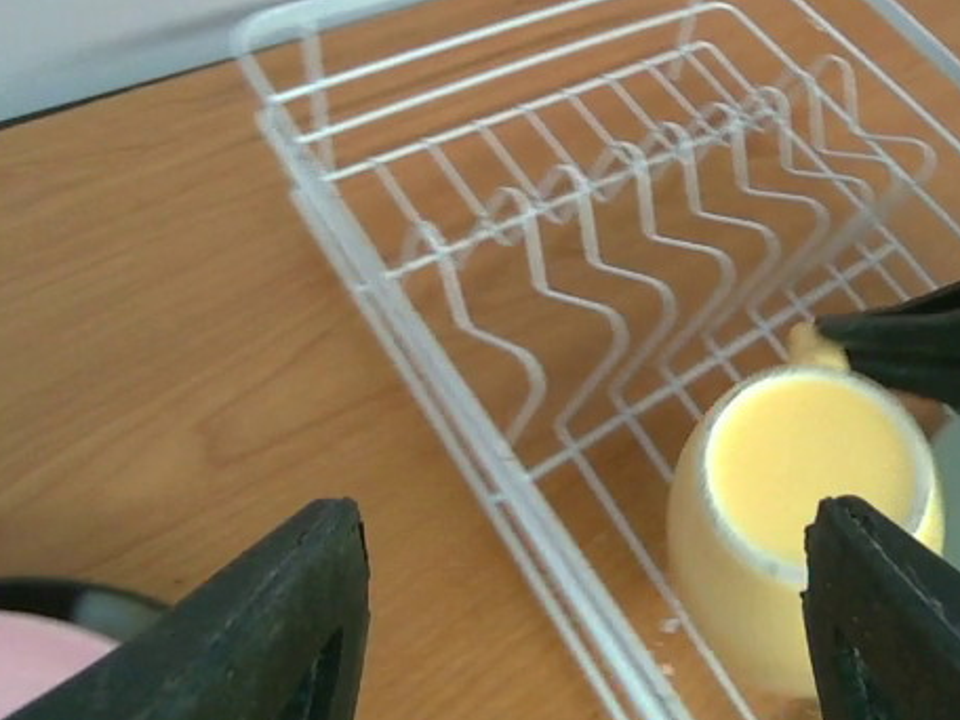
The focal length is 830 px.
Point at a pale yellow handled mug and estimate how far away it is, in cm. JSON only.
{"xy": [796, 436], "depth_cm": 20.9}
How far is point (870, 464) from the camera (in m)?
0.201
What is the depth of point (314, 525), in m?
0.085
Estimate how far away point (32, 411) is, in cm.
32.7
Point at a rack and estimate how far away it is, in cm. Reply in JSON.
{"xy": [594, 156], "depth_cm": 47.2}
